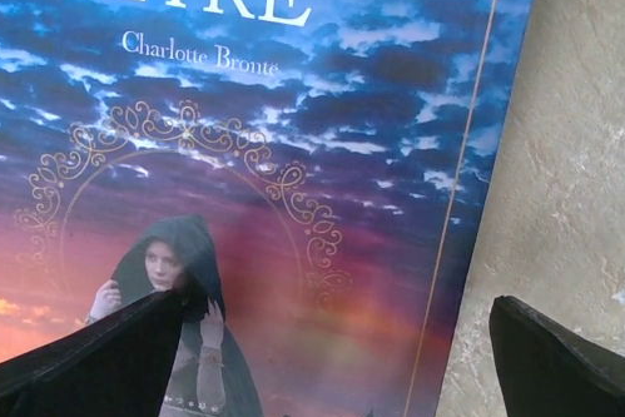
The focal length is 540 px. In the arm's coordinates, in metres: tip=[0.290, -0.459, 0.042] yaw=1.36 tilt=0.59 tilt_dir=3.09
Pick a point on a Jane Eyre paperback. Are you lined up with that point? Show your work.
Jane Eyre paperback: pixel (224, 138)
Spot straight below the gripper: (334, 304)
Offset right in the image ≈ -0.027 m
Offset up in the image ≈ 0.045 m
Image right, in the arm's axes = (cos(yaw), sin(yaw)) = (cos(1.36), sin(1.36)) = (0.209, 0.978)
Image up, in the arm's axes = (-sin(yaw), cos(yaw)) = (-0.978, 0.209)
Move = offset right * image right + offset up * image up = -0.027 * (0.209, 0.978) + 0.045 * (-0.978, 0.209) = (-0.050, -0.017) m
Target = tip + move = (0.290, -0.459) + (-0.050, -0.017) = (0.240, -0.476) m
Distance to move = sqrt((-0.050)^2 + (-0.017)^2) = 0.053 m
Lined up (within 0.02 m)? 0.053 >= 0.02, so no
